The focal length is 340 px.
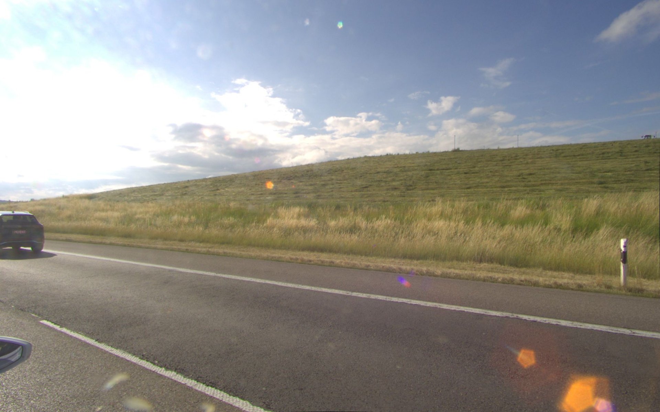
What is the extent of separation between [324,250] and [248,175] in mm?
68350

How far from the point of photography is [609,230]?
593 inches

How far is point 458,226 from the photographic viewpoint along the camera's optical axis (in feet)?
59.6

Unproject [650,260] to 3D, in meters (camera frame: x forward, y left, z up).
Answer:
(9.31, -8.84, -1.28)

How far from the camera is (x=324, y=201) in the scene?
35.1m

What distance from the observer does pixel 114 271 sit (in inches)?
348

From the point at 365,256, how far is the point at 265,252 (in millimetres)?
4301

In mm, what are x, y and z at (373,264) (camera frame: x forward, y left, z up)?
(10104, -1290, -1514)

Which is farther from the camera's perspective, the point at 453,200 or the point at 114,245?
the point at 453,200

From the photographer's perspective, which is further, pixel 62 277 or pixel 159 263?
pixel 159 263

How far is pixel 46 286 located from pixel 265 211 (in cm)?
2318

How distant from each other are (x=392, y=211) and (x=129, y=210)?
3065 cm

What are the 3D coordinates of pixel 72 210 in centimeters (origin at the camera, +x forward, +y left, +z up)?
(4355, 3326, 19)

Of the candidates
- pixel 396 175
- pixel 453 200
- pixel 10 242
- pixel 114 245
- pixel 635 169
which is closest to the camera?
pixel 10 242

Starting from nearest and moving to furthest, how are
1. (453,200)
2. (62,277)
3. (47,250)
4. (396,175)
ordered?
(62,277) → (47,250) → (453,200) → (396,175)

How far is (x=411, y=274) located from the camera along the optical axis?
8894 mm

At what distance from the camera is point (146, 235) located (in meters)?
21.6

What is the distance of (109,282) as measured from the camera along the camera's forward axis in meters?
7.44

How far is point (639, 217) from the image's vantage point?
51.7ft

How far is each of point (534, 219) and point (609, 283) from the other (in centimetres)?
1144

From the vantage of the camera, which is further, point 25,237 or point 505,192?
point 505,192

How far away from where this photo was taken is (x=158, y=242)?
1869 cm

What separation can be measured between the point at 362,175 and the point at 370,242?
41327 mm
